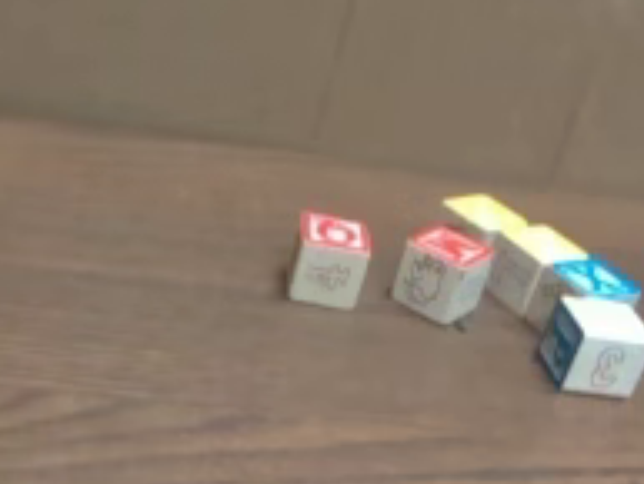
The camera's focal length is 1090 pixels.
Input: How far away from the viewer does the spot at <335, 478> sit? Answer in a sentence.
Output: I'd estimate 39.0 cm.
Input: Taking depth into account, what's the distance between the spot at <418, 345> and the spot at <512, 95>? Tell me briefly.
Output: ~22.3 cm
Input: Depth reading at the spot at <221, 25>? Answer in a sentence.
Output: That's 60.1 cm.
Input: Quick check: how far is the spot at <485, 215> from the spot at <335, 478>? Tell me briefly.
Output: Around 19.6 cm, point to point.
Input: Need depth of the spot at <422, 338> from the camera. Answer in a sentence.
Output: The camera is 49.1 cm from the spot at <422, 338>.
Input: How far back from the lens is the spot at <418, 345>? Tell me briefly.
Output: Approximately 48.5 cm.
